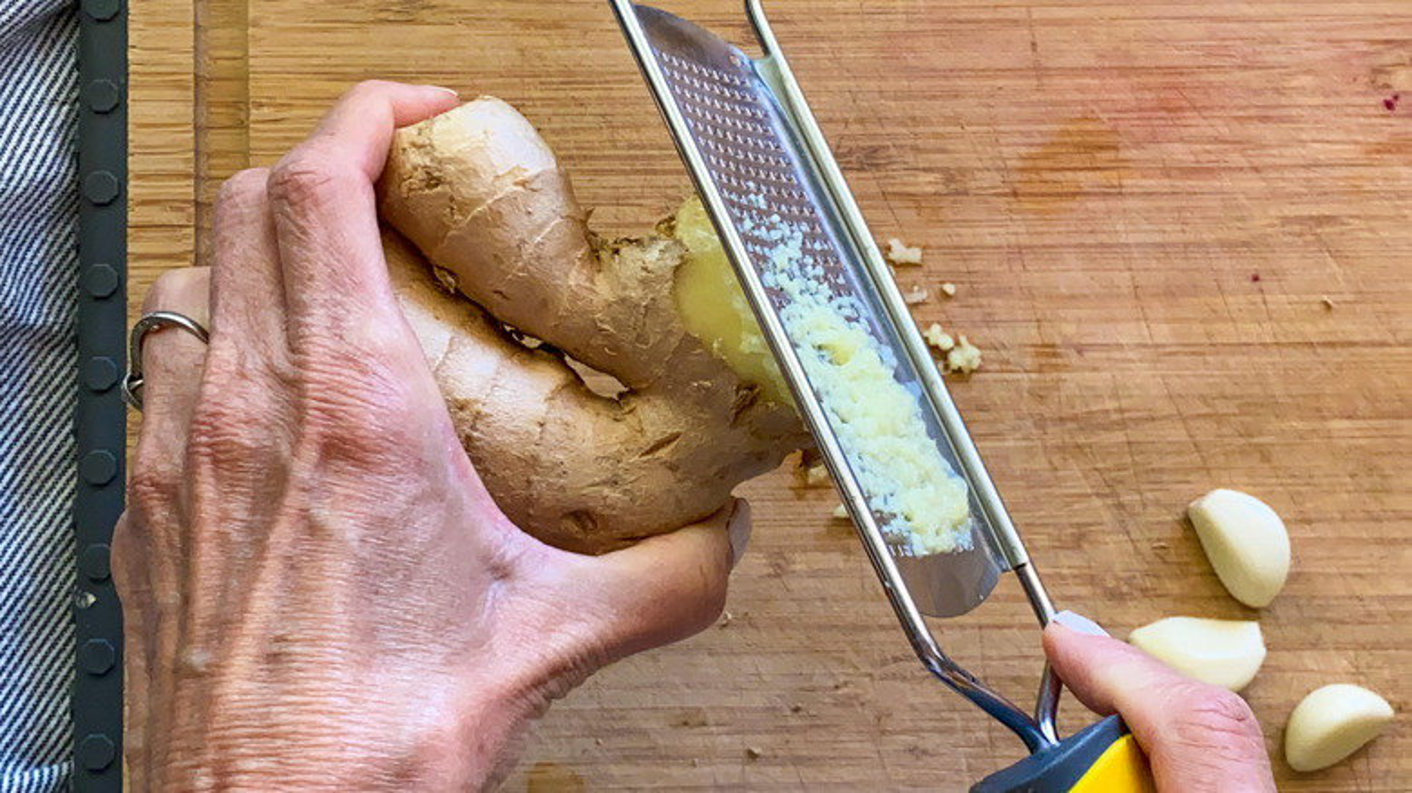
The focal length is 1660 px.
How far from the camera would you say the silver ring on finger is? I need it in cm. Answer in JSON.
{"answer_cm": 29.8}

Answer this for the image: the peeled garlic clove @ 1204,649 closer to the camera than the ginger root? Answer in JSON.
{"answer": false}

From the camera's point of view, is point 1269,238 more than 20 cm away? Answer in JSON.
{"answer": true}

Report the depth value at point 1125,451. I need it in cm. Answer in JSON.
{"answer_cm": 37.3}

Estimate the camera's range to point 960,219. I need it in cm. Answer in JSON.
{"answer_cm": 37.5}

